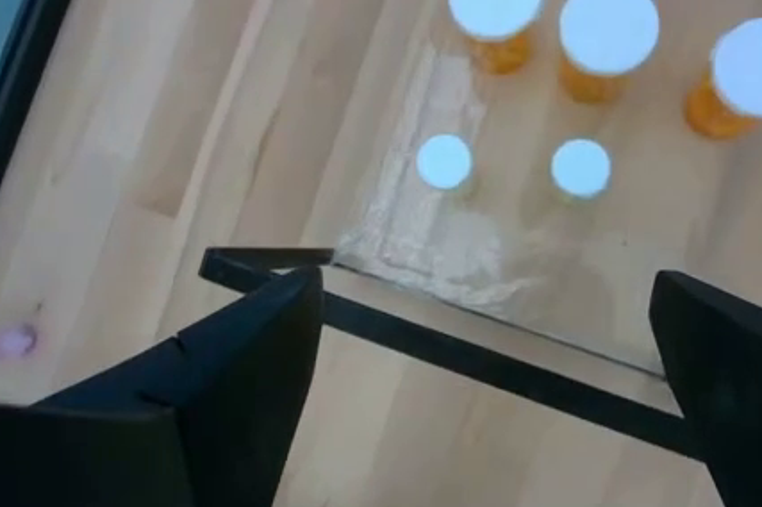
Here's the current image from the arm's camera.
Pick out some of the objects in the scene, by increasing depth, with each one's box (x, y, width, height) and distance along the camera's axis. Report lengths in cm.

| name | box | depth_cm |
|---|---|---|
| black tape strip | [200, 248, 501, 213] | 20.8 |
| small white-capped vial | [551, 139, 59, 61] | 26.8 |
| small white-capped vial | [416, 134, 57, 59] | 27.8 |

